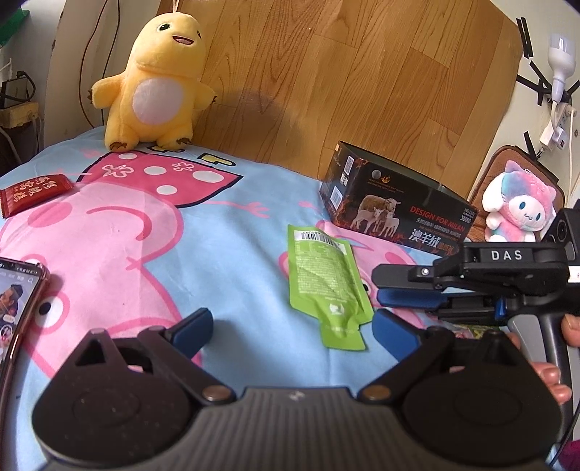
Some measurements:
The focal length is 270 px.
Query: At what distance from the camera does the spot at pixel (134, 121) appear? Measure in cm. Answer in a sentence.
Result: The camera sees the spot at pixel (134, 121) at a depth of 28.9 centimetres.
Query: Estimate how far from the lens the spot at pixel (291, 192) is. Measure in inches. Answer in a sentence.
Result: The spot at pixel (291, 192) has a depth from the camera of 13.6 inches.
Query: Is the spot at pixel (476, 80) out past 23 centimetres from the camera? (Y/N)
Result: Y
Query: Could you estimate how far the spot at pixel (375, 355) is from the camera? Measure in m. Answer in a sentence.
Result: Relative to the camera, the spot at pixel (375, 355) sits at a depth of 0.162 metres.
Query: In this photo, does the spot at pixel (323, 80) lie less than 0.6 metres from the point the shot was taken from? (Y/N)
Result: Y
